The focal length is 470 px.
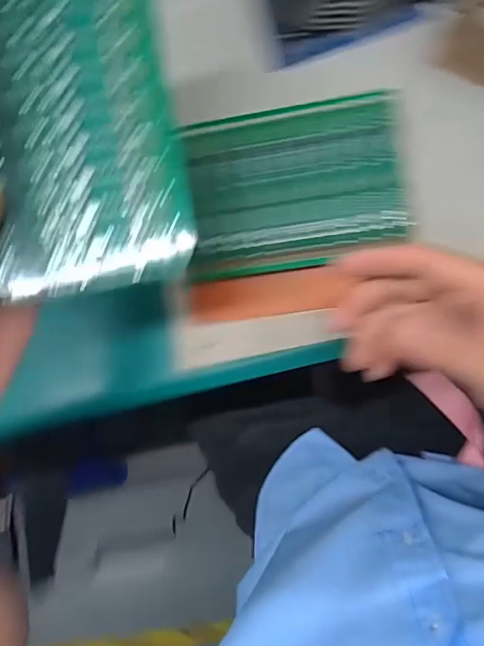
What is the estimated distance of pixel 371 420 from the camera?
1.720 feet

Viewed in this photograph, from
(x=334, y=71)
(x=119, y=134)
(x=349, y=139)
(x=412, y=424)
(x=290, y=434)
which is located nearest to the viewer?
(x=119, y=134)

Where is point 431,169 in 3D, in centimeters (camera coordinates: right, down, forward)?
(15.9, -12.8, 39.6)

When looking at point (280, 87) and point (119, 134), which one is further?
point (280, 87)

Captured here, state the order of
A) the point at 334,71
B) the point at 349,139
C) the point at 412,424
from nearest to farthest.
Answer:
1. the point at 349,139
2. the point at 334,71
3. the point at 412,424

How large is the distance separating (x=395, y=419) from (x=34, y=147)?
0.428 metres

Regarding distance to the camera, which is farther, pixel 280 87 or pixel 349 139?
pixel 280 87

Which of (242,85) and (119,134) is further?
(242,85)

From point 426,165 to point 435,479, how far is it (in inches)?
10.64

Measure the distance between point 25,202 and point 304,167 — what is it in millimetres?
199

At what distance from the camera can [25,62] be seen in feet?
0.788

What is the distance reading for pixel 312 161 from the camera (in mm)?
352

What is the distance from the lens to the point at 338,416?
21.36 inches

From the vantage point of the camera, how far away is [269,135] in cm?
36.2

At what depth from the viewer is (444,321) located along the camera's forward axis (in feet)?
0.845

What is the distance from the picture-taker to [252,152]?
362 mm

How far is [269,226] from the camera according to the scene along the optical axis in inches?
13.97

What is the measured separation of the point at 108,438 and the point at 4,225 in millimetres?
803

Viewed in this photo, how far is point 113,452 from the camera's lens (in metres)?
0.985

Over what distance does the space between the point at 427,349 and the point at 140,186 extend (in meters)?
0.176

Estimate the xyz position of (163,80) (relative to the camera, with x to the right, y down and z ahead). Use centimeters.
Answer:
(-4.1, -12.5, 25.0)

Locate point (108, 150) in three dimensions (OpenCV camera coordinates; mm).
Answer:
(-66, -85, 237)

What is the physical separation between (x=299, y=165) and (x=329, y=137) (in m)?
0.029
